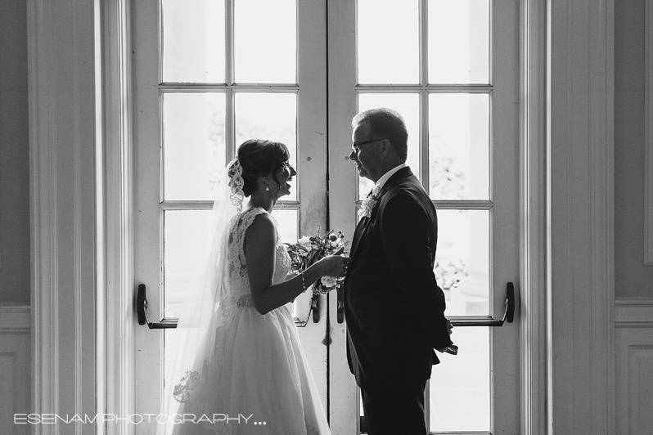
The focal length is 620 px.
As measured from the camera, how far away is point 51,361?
92.6 inches

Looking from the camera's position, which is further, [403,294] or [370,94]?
[370,94]

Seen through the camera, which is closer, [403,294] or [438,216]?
[403,294]

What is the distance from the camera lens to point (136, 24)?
2641 mm

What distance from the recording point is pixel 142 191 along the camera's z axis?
2652mm

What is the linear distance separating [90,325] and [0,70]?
103cm

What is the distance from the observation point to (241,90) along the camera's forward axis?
2658 millimetres

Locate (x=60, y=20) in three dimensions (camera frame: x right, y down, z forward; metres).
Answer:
(-1.00, -0.74, 2.35)

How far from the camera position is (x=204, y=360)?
2213 millimetres

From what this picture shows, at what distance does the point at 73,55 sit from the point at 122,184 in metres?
0.53

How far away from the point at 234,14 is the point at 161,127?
577mm

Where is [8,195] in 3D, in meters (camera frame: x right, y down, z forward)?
(-1.22, -0.08, 2.38)

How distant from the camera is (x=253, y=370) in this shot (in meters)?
2.20

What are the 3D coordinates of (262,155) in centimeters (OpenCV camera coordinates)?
(-24, -23, 228)

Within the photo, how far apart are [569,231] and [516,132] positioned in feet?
1.66

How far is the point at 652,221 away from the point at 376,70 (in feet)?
4.15

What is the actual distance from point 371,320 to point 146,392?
1123mm

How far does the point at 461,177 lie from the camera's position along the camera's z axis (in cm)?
268

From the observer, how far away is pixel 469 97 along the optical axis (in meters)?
2.68

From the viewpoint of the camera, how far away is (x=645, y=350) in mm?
2457
